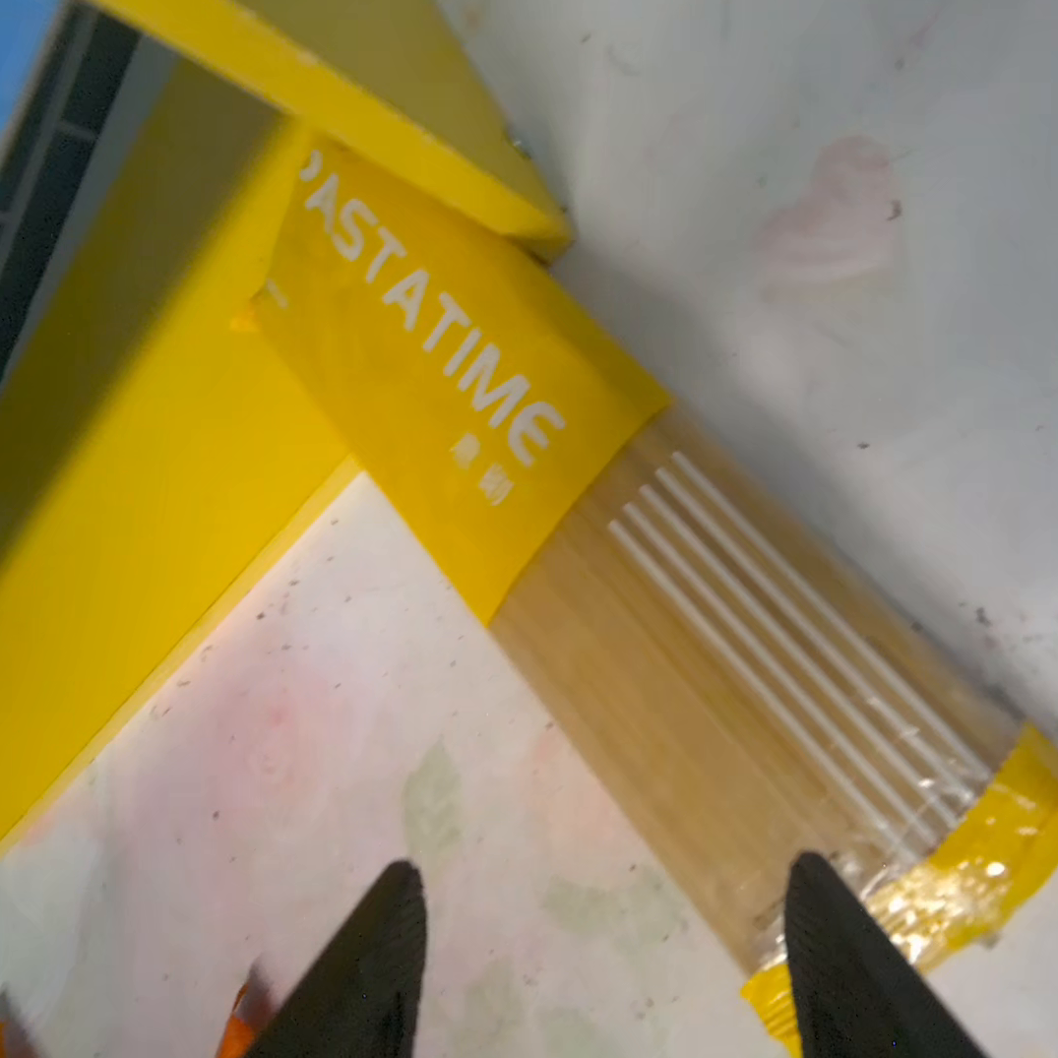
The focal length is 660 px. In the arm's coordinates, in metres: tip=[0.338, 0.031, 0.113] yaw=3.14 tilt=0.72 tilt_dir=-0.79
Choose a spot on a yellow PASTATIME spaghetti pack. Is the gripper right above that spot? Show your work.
Yellow PASTATIME spaghetti pack: pixel (708, 630)
Where the gripper would land: (745, 751)
Offset right in the picture ≈ -0.007 m
Offset up in the picture ≈ 0.025 m
Picture right, in the arm's axes = (cos(yaw), sin(yaw)) = (cos(3.14), sin(3.14)) = (-1.000, 0.002)
Picture up, in the arm's axes = (-sin(yaw), cos(yaw)) = (-0.002, -1.000)
Move = offset right * picture right + offset up * picture up = -0.007 * (-1.000, 0.002) + 0.025 * (-0.002, -1.000) = (0.007, -0.025) m
Goal = tip + move = (0.338, 0.031) + (0.007, -0.025) = (0.345, 0.006) m
Distance to move = sqrt(0.007^2 + (-0.025)^2) = 0.026 m
Lined up (within 0.02 m)? 0.026 >= 0.02, so no
